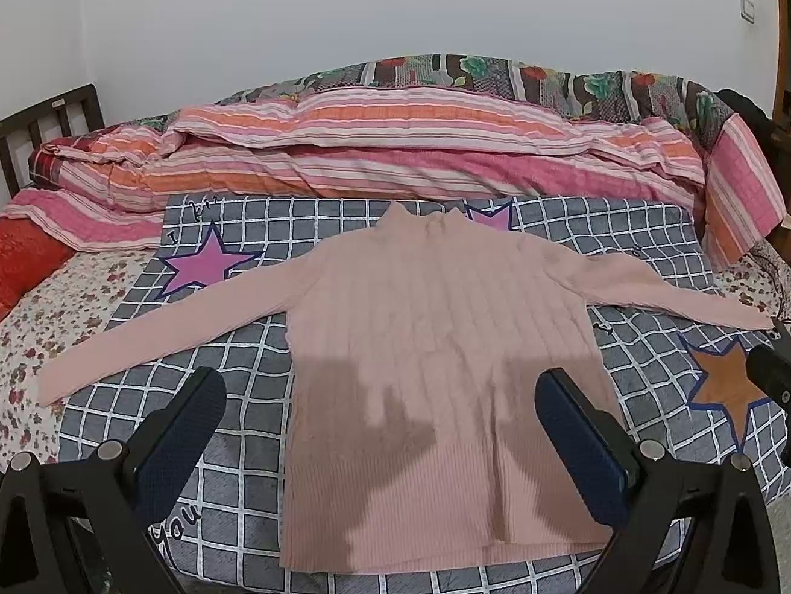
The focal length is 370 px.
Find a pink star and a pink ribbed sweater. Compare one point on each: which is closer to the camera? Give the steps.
Pink star: at (498, 220), depth ≈ 58.5 cm
Pink ribbed sweater: at (424, 329), depth ≈ 41.5 cm
Compare the depths: 41.5 < 58.5
Closer: pink ribbed sweater
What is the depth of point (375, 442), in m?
0.296
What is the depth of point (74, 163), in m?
0.598
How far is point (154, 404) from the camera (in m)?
0.321
